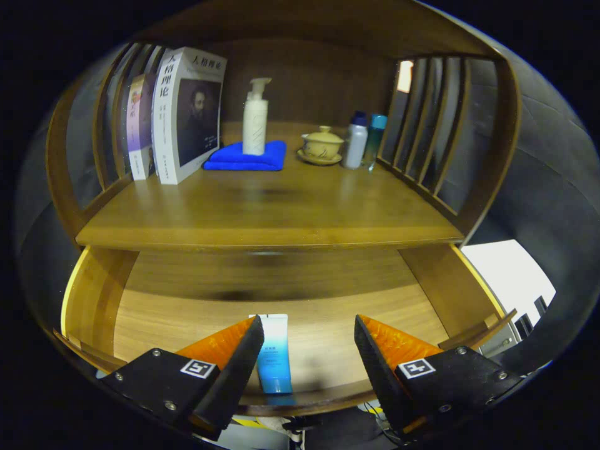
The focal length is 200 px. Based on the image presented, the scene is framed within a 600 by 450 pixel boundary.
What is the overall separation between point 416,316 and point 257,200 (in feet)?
0.938

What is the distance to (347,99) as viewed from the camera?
38.3cm

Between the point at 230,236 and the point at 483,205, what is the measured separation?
309 mm

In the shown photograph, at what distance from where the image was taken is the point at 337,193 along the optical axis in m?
0.280

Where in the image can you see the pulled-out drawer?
(90, 294)

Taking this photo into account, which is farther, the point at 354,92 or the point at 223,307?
the point at 354,92

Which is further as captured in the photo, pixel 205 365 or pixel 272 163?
pixel 272 163

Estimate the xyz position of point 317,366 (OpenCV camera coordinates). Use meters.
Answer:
(0.018, 0.185, 0.179)

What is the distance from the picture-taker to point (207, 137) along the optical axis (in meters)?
0.323

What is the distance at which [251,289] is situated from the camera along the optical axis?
0.258 meters

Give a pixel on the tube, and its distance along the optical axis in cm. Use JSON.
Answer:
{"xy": [274, 353], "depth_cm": 17.9}

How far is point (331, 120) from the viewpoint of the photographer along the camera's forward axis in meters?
0.420

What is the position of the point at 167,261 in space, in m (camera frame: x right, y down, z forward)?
(-0.215, 0.064, 0.275)

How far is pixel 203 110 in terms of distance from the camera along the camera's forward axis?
0.271 m

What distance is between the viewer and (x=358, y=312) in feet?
0.784

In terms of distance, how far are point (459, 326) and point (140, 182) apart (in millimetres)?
559

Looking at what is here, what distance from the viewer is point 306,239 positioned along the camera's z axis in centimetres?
19.0

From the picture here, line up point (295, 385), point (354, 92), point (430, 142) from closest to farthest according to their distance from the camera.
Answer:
point (295, 385), point (430, 142), point (354, 92)

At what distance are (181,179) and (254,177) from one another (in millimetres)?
118
